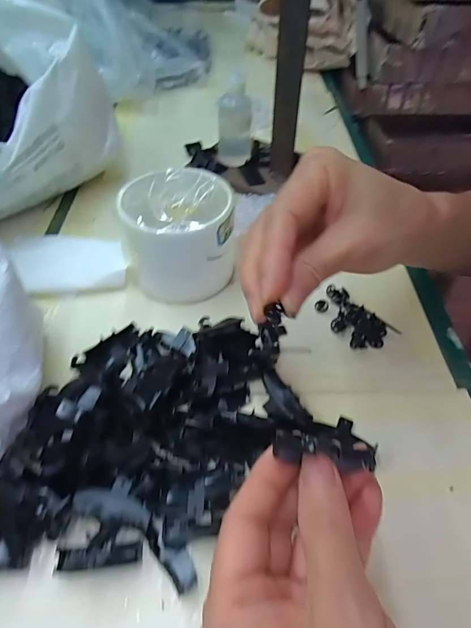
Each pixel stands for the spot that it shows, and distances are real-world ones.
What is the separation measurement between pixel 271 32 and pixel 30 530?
2.475 ft

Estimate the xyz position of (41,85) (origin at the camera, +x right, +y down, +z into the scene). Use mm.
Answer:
(-155, -182, 303)

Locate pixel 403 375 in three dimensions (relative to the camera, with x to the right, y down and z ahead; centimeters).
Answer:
(11.9, 4.4, 27.0)

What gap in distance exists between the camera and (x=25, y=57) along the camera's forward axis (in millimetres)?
345

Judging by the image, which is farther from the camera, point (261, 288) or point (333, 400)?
point (333, 400)

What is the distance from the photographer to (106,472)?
20.6 cm

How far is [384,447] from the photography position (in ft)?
0.75

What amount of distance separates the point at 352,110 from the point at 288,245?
57.1 cm

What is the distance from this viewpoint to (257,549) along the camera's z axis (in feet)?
0.48

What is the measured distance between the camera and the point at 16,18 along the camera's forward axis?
34.0cm

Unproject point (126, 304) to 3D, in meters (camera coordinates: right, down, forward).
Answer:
(-0.089, -0.008, 0.311)

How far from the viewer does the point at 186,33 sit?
68.5cm

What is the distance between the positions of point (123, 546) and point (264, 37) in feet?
2.58

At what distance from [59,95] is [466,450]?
1.314 ft

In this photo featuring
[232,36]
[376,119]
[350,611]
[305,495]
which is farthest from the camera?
[232,36]

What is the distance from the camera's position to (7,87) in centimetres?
39.2

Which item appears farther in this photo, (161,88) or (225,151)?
(161,88)

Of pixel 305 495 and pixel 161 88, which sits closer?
pixel 305 495

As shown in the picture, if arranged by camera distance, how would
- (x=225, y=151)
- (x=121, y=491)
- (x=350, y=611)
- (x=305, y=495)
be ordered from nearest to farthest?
1. (x=350, y=611)
2. (x=305, y=495)
3. (x=121, y=491)
4. (x=225, y=151)

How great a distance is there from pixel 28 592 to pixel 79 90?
370 millimetres

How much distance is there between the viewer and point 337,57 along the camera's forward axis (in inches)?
25.00

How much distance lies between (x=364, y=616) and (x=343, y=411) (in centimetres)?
14.1

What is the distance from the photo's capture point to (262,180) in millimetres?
414
